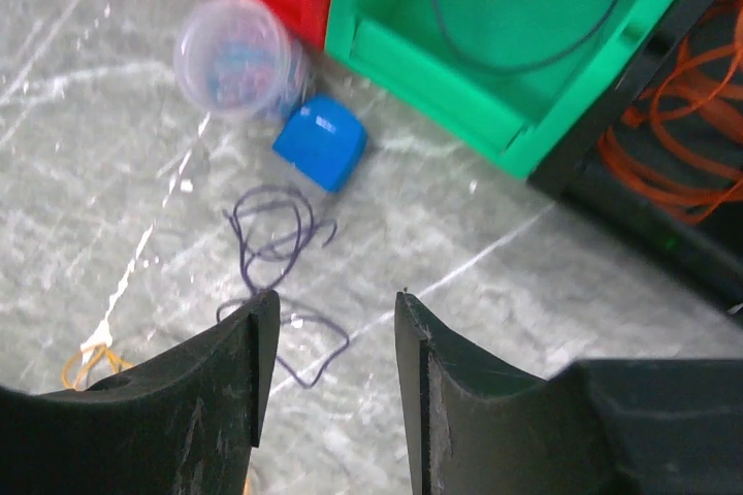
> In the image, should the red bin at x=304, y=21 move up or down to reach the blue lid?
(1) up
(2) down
2
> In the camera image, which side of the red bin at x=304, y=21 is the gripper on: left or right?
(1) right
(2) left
1
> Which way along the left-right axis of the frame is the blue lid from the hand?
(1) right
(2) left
2
